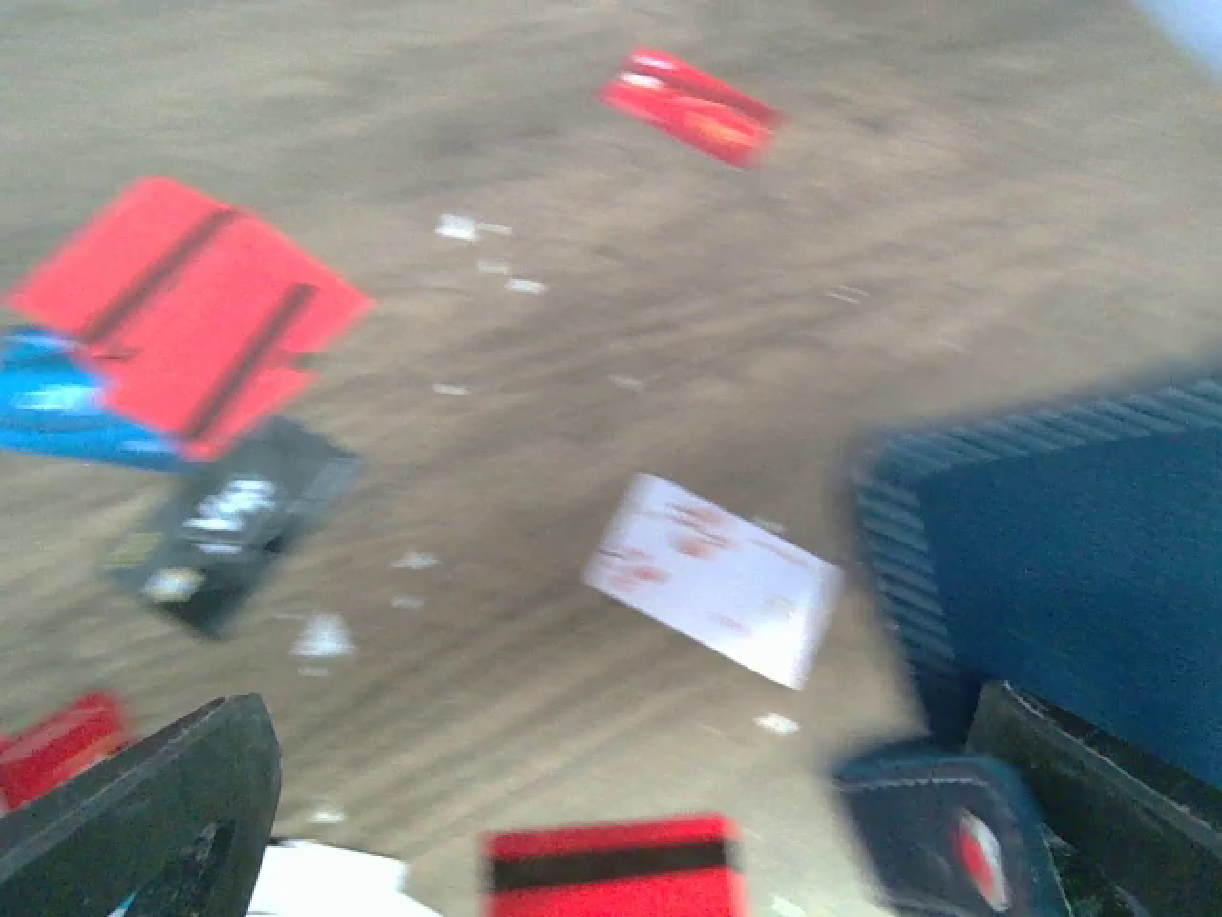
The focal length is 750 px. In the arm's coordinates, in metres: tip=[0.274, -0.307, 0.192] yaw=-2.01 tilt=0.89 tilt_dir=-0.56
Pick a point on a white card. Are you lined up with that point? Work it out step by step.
White card: pixel (676, 558)
Where the gripper would land if it went straight down: (550, 794)
Gap right in the picture ≈ 0.048 m
Gap up in the picture ≈ 0.087 m
Picture right, in the arm's axes = (cos(yaw), sin(yaw)) = (cos(-2.01), sin(-2.01)) = (-0.425, -0.905)
Picture up, in the arm's axes = (-sin(yaw), cos(yaw)) = (0.905, -0.425)
Move = gap right × picture right + gap up × picture up = 0.048 × (-0.425, -0.905) + 0.087 × (0.905, -0.425) = (0.058, -0.080) m
New position = tip + move = (0.274, -0.307) + (0.058, -0.080) = (0.332, -0.387) m
Length of the move = √(0.058² + (-0.080)²) = 0.099 m
Lined up (within 0.02 m)? 0.099 ≥ 0.02, so no
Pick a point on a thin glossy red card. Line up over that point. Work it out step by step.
Thin glossy red card: pixel (659, 86)
Where the gripper would land if it went straight down: (550, 794)
Gap right in the picture ≈ 0.049 m
Gap up in the picture ≈ 0.356 m
Picture right, in the arm's axes = (cos(yaw), sin(yaw)) = (cos(-2.01), sin(-2.01)) = (-0.425, -0.905)
Picture up, in the arm's axes = (-sin(yaw), cos(yaw)) = (0.905, -0.425)
Move = gap right × picture right + gap up × picture up = 0.049 × (-0.425, -0.905) + 0.356 × (0.905, -0.425) = (0.301, -0.196) m
New position = tip + move = (0.274, -0.307) + (0.301, -0.196) = (0.575, -0.503) m
Length of the move = √(0.301² + (-0.196)²) = 0.359 m
Lined up before moving (within 0.02 m)? 0.359 ≥ 0.02, so no
